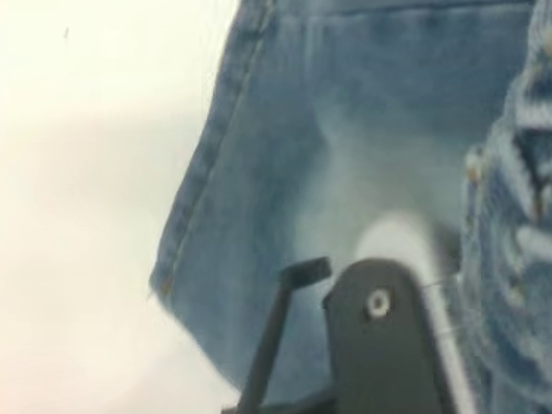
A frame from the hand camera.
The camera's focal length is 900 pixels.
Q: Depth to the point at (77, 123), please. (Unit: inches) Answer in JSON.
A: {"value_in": 24.3}
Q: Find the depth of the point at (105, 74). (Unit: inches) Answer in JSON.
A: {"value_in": 23.4}
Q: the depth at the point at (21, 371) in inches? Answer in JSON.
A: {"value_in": 24.8}
